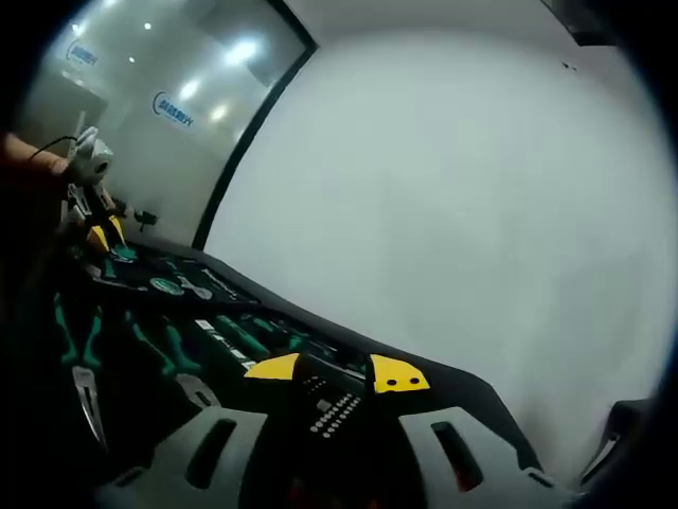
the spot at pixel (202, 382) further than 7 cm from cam yes
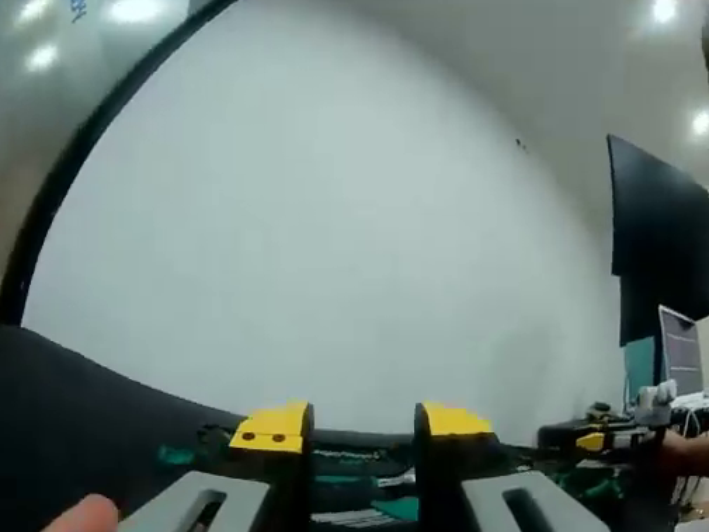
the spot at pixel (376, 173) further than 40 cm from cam yes
